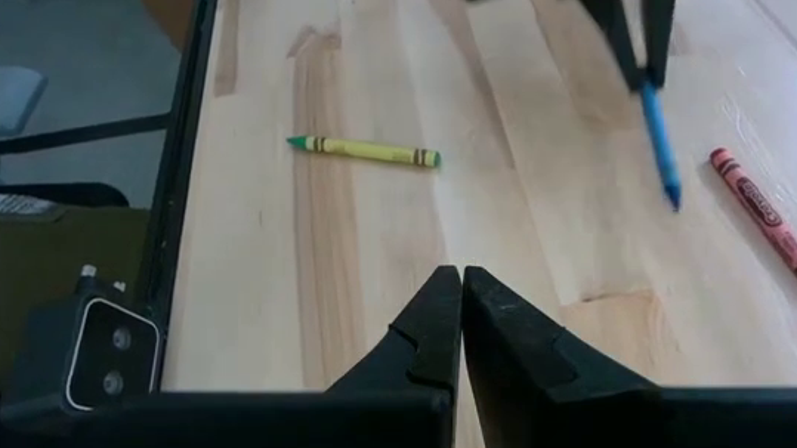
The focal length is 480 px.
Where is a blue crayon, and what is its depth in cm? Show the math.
Location: (666, 158)
Opposite edges: (645, 83), (678, 210)
Size in the image = sqrt((678 - 645)^2 + (210 - 83)^2) = 131 px
Actual size ≈ 7.0 cm
Depth = focal length * actual size / size in the image = 480 * 7.0 / 131 = 25.6 cm
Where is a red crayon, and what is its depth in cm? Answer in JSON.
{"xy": [777, 229], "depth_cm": 22.1}
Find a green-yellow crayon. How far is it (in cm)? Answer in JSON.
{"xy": [422, 157], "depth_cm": 26.4}
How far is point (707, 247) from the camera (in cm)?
22.5
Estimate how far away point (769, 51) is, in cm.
28.8
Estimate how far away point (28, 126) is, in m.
1.504
